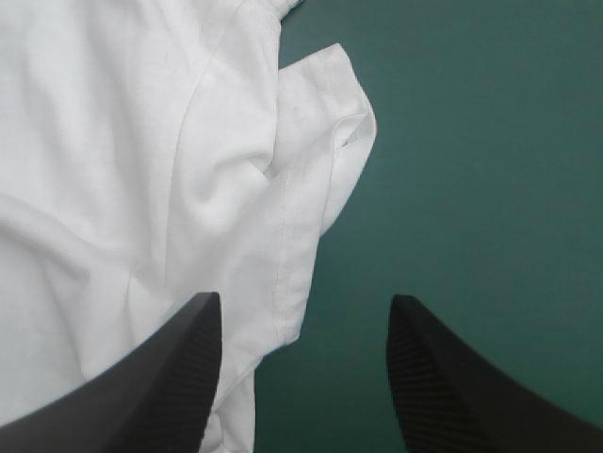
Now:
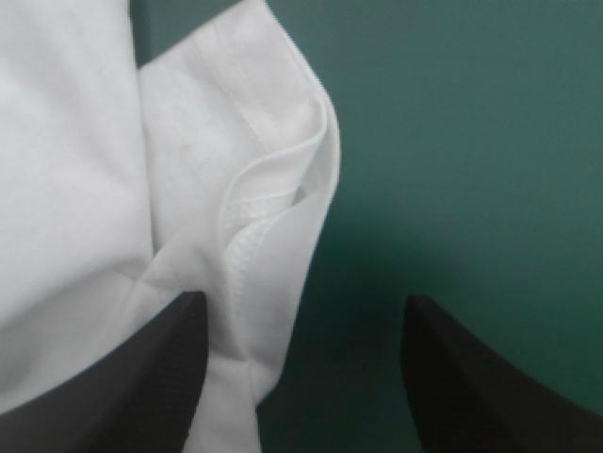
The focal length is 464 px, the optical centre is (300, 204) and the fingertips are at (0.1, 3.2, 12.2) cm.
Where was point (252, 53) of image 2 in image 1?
[334, 69]
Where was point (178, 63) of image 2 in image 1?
[298, 69]
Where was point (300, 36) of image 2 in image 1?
[359, 67]
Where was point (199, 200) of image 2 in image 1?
[299, 136]
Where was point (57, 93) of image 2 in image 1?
[244, 71]
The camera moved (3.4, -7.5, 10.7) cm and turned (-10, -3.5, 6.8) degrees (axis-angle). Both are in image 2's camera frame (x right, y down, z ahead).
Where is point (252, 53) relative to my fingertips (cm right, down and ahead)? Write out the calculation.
Same point in image 1: (334, 69)
Lens distortion: small
Without the rotation = (334, 69) rotated by (10, 3.5, -6.8) degrees = (344, -31)
Disparity in x = 344 - 252 = 92 px
Pixels from centre = 344 - 300 = 44 px
Depth = (focal length × move right - pixels from centre × move ahead) / disparity = (464 × 3.4 - 44 × 10.7) / 92 = (1577.6 - 470.8) / 92 = 1106.8 / 92 = 12.0 cm
Right of the camera = (x - centre x) × depth / focal length = (252 - 300) × 12.0 / 464 = -1.2 cm
Down from the camera = (y - centre y) × depth / focal length = (53 - 204) × 12.0 / 464 = -3.9 cm
Offset = (right, down, depth) - fingertips = (-1.2, -3.9, 12.0) - (0.1, 3.2, 12.2) = (-1.3, -7.1, -0.2) cm
Between the fingers? no
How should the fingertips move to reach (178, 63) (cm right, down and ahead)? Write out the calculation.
Same point in image 1: (298, 69)
Lens distortion: small
Without the rotation = (298, 69) rotated by (10, 3.5, -6.8) degrees = (305, -25)
Disparity in x = 305 - 178 = 127 px
Pixels from centre = 305 - 300 = 5 px
Depth = (focal length × move right - pixels from centre × move ahead) / disparity = (464 × 3.4 - 5 × 10.7) / 127 = (1577.6 - 53.5) / 127 = 1524.1 / 127 = 12.0 cm
Right of the camera = (x - centre x) × depth / focal length = (178 - 300) × 12.0 / 464 = -3.2 cm
Down from the camera = (y - centre y) × depth / focal length = (63 - 204) × 12.0 / 464 = -3.6 cm
Offset = (right, down, depth) - fingertips = (-3.2, -3.6, 12.0) - (0.1, 3.2, 12.2) = (-3.3, -6.8, -0.2) cm
Between the fingers? no
